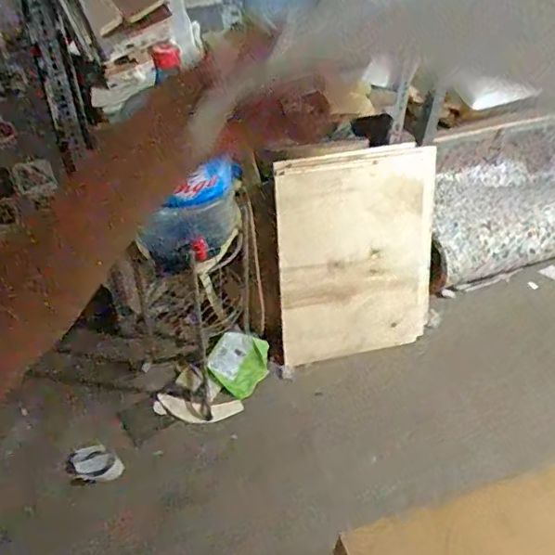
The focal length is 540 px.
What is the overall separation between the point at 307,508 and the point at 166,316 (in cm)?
76.2

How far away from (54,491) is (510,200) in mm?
2102

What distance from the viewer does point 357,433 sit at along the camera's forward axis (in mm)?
1738

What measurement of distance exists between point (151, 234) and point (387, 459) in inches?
39.85

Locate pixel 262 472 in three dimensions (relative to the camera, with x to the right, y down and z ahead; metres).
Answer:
(-0.049, 0.624, 1.724)

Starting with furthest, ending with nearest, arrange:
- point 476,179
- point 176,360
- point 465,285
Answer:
point 476,179, point 465,285, point 176,360

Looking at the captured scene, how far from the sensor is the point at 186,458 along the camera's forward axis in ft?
5.666

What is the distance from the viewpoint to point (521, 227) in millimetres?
2175

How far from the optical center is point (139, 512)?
5.443 feet

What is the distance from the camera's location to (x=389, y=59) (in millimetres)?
1591

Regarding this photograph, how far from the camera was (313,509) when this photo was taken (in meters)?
1.679

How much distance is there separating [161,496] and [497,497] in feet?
3.806

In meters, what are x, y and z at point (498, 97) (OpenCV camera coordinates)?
(0.739, -0.600, 1.804)

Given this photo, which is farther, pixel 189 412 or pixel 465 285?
pixel 465 285

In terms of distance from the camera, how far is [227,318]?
5.823 ft

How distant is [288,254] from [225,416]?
0.556 m

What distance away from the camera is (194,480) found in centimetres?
171.2

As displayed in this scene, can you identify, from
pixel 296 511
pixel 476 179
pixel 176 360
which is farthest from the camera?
pixel 476 179

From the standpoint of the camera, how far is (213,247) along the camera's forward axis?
1.398m

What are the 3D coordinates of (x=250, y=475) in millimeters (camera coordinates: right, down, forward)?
(-87, 630, 1719)

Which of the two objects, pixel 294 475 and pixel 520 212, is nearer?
pixel 294 475

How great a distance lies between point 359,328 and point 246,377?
432mm

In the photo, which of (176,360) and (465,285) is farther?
(465,285)
